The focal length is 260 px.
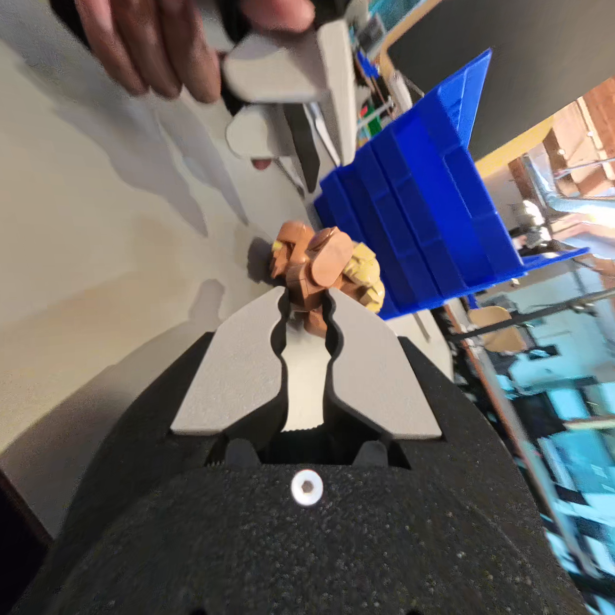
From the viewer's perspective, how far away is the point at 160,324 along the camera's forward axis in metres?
0.142

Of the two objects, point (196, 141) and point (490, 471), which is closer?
point (490, 471)

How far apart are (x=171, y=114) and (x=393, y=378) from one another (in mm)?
259

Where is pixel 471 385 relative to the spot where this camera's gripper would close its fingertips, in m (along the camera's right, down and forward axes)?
(1.257, 0.605, 1.839)

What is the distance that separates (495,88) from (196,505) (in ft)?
2.511

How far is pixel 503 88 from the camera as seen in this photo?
1.668ft

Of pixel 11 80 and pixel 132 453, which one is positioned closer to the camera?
pixel 132 453

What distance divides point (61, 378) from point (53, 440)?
23mm

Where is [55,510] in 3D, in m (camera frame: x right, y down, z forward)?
(-0.088, 0.071, 0.090)

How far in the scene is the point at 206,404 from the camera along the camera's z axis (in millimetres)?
69

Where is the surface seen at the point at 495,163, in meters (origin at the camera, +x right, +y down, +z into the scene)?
(0.401, -0.308, 0.551)

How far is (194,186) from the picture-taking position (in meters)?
0.199

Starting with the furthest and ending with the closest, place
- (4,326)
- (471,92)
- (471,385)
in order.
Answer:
1. (471,385)
2. (471,92)
3. (4,326)

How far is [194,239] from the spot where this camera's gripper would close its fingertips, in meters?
0.096

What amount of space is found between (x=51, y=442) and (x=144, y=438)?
6.8 cm

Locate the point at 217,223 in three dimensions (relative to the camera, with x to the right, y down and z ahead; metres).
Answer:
(-0.071, -0.067, 0.204)

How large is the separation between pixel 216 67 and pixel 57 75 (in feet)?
0.297

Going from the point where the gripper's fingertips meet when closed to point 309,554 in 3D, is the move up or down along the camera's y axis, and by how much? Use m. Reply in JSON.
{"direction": "down", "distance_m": 0.049}

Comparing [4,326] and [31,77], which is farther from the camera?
[31,77]

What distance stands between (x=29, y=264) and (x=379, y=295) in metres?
0.209

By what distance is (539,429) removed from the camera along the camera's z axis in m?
2.521

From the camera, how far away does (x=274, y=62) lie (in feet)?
0.391

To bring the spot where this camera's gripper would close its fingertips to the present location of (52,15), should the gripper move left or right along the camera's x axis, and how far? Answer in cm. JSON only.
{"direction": "left", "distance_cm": 15.5}

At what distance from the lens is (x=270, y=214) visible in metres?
0.271

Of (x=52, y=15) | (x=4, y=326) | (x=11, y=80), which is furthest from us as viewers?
(x=52, y=15)

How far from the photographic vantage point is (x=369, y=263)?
0.689 feet

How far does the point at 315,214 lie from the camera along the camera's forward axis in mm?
363
